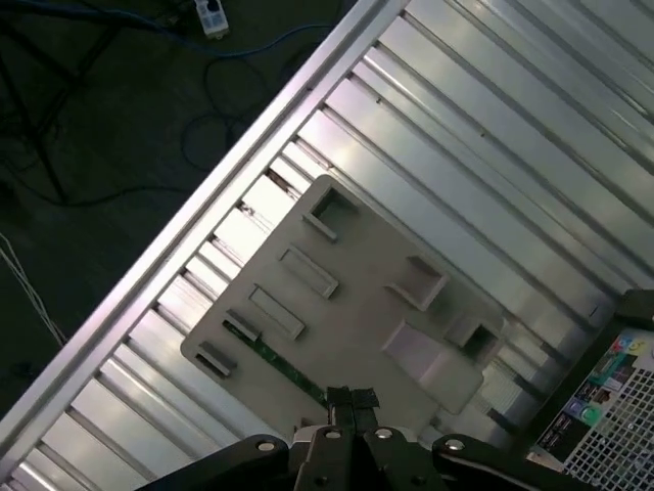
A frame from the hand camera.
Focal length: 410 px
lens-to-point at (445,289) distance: 0.365 meters
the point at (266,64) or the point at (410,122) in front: the point at (410,122)
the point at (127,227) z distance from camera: 1.185 meters
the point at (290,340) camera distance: 0.355 meters
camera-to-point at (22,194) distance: 1.183 meters
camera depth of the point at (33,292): 1.175 meters
